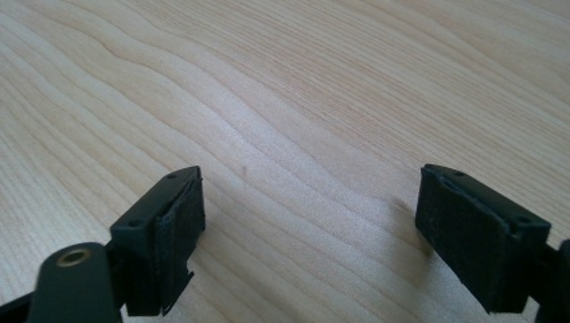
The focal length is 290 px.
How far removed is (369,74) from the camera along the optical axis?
0.141 metres

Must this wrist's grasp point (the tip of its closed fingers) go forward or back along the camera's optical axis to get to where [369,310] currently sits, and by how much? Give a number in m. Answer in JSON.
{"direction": "back", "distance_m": 0.020}

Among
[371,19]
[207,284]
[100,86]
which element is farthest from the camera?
[371,19]

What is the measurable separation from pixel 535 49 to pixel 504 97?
0.138ft

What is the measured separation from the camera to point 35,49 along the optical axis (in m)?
0.149

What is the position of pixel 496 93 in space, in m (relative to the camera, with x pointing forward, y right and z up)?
(0.136, 0.099, 0.032)

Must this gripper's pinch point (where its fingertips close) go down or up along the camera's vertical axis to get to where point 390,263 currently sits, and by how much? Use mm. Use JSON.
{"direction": "down", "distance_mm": 28}

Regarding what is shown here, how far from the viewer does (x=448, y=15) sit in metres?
0.163

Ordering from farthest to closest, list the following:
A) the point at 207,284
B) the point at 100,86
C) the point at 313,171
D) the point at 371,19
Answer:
1. the point at 371,19
2. the point at 100,86
3. the point at 313,171
4. the point at 207,284

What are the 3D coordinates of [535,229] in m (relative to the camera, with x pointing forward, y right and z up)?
(0.055, 0.048, -0.013)

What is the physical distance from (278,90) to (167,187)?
7.7cm

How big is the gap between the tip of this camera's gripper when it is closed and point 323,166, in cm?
0.9

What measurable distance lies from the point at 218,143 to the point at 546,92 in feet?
0.501

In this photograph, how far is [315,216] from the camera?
107 mm

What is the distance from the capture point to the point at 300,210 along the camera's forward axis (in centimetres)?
10.8

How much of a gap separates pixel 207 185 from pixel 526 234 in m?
0.095

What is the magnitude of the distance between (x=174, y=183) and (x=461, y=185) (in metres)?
0.073

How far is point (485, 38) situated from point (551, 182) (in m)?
0.084

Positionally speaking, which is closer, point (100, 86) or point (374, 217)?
point (374, 217)

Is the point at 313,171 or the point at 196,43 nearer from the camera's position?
the point at 313,171

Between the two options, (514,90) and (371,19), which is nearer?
(514,90)

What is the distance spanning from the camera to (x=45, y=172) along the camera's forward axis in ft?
0.374

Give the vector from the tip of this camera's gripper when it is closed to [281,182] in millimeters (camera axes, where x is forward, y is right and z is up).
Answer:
(1, -10, -2)

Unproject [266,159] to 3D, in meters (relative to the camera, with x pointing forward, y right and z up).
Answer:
(0.118, -0.007, 0.001)

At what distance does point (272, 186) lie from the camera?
4.43 inches

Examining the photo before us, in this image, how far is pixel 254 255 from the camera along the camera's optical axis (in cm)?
10.0

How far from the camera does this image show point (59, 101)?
13.2 centimetres
